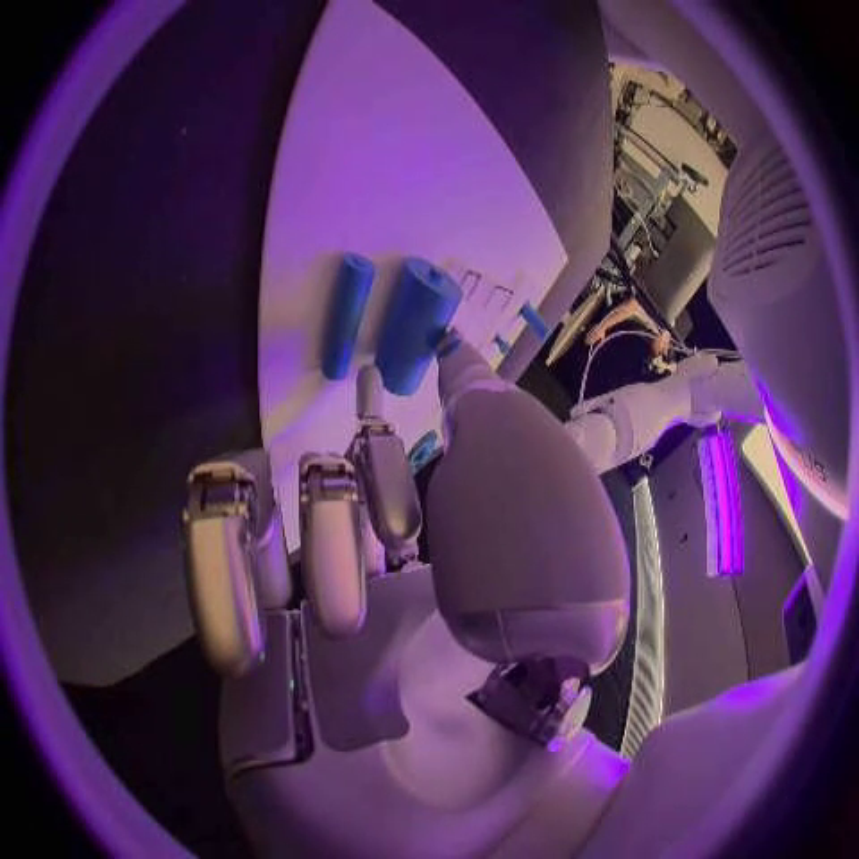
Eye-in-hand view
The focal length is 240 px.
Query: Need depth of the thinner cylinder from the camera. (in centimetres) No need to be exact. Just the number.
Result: 9
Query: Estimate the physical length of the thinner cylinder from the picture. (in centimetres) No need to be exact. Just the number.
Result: 5
